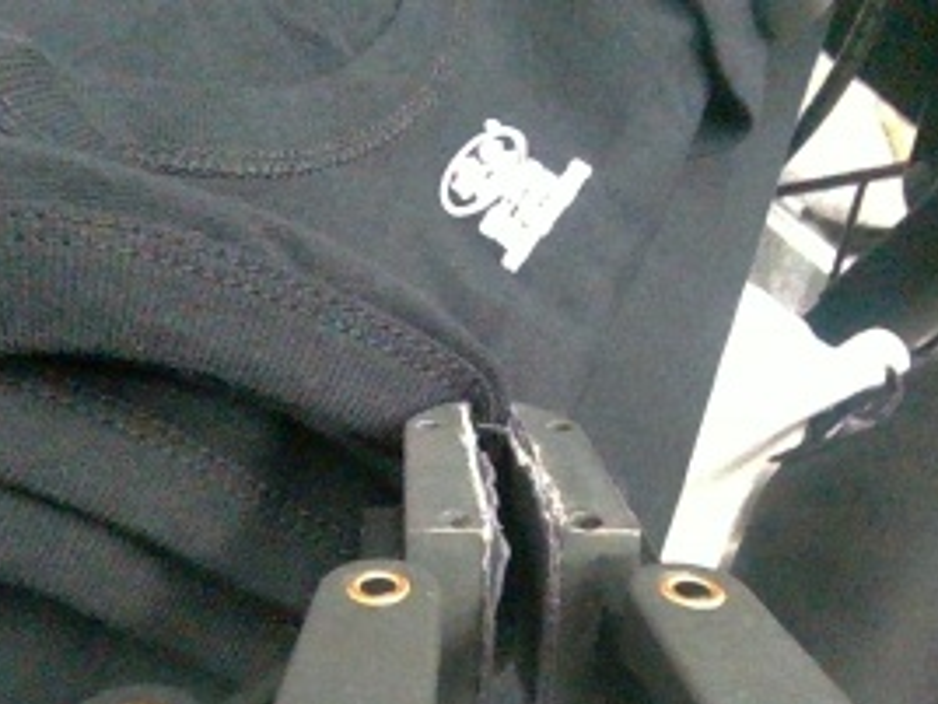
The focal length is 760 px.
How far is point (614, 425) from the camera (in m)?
0.16
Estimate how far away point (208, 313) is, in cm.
8.9
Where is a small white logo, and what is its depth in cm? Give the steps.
Position in the image: (498, 183)
Endpoints: (466, 149), (554, 223)
Span in the image = √((554 - 466)² + (223 - 149)²) = 115 px
True span ≈ 2.3 cm
Distance from the camera = focal length · true span / span in the image = 760 · 2.3 / 115 = 15.2 cm
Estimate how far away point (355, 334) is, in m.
0.10
